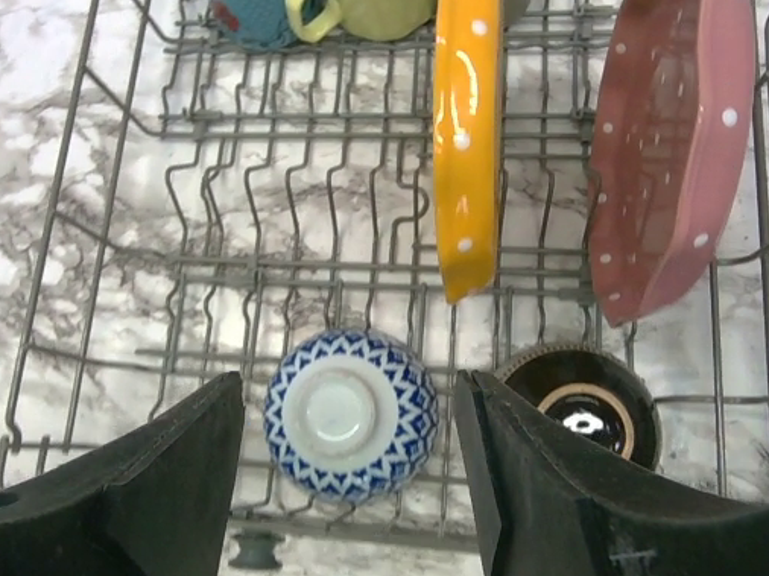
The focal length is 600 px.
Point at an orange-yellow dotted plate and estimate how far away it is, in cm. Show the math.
Position in the image: (468, 11)
Endpoints: (433, 120), (500, 122)
Apparent span = √((500 - 433)² + (122 - 120)²) = 67 px
True span ≈ 2.9 cm
Distance = focal length · true span / apparent span = 600 · 2.9 / 67 = 26.0 cm
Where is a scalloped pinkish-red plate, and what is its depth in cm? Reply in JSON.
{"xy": [684, 186], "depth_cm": 23.5}
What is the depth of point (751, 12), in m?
0.236
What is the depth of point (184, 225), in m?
0.449
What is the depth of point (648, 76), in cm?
34.1
